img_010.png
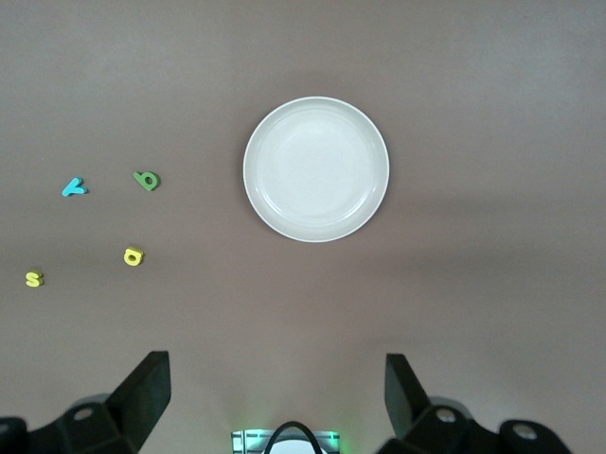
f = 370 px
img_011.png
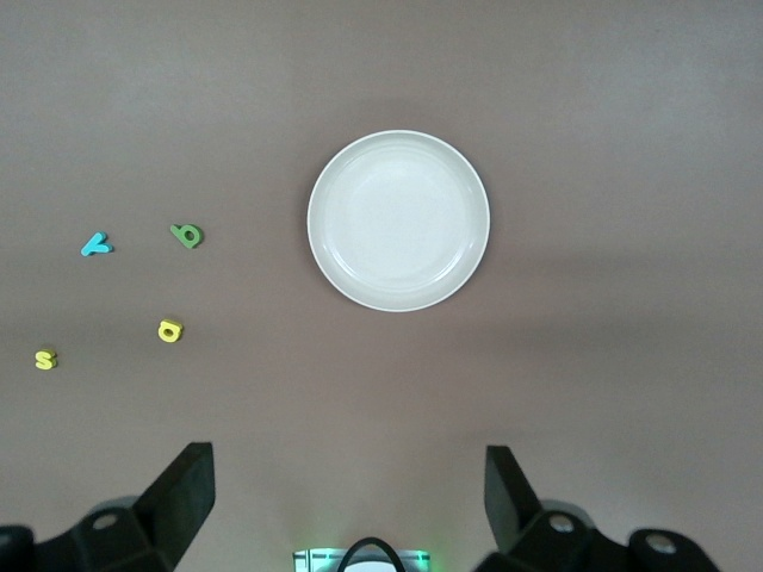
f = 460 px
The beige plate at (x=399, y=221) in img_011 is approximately 0.199 metres in width.
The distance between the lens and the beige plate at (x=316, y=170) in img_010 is 0.517 metres.
